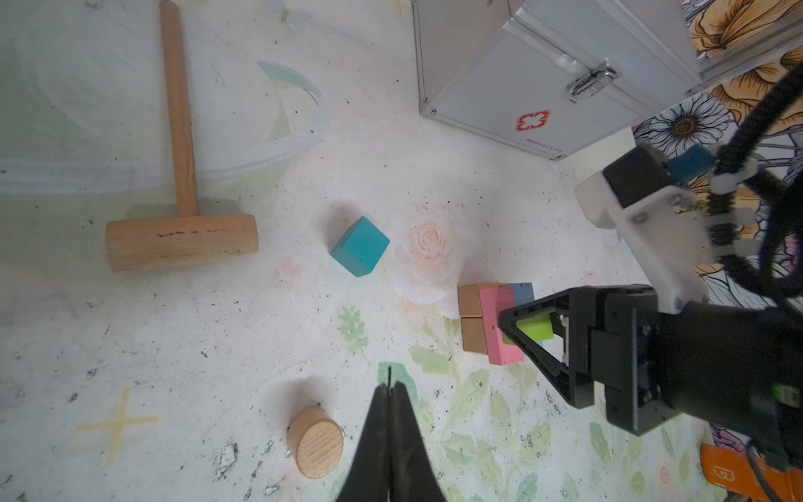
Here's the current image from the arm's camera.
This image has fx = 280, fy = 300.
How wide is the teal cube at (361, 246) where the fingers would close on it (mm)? 32 millimeters
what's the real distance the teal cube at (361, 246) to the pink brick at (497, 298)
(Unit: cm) 13 centimeters
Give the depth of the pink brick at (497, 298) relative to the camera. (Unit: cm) 25 centimeters
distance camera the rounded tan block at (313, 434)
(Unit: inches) 7 inches
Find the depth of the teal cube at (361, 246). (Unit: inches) 8 inches
